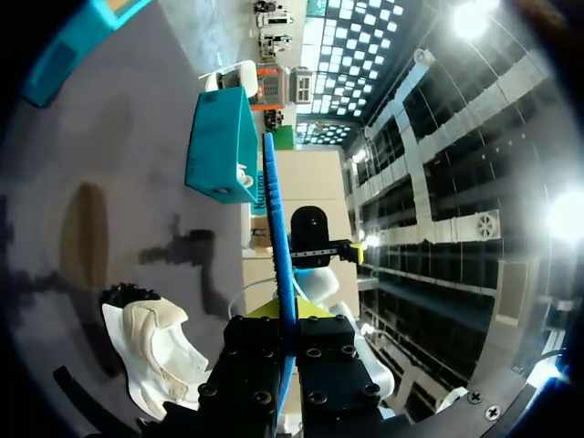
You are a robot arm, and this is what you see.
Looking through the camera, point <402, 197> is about 227.8 inches away.
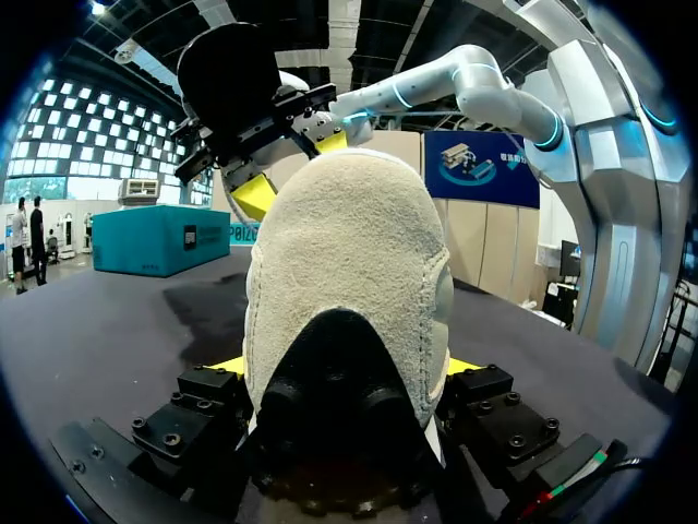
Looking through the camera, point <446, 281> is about 2.8 inches away.
